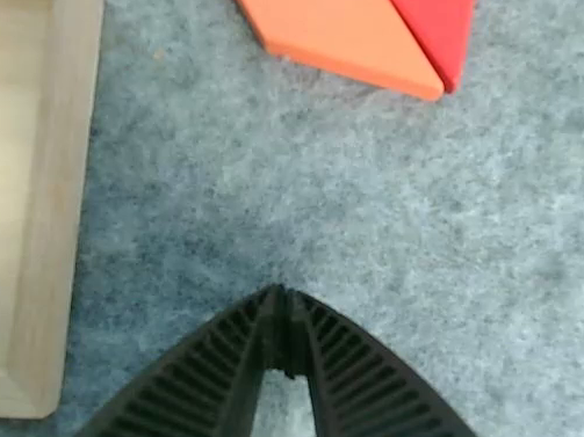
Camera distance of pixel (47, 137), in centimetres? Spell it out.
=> thirteen centimetres
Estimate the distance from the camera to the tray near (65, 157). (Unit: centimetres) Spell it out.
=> thirteen centimetres
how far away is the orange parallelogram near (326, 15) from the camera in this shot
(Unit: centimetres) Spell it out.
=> fourteen centimetres
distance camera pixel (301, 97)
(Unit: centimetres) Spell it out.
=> fourteen centimetres
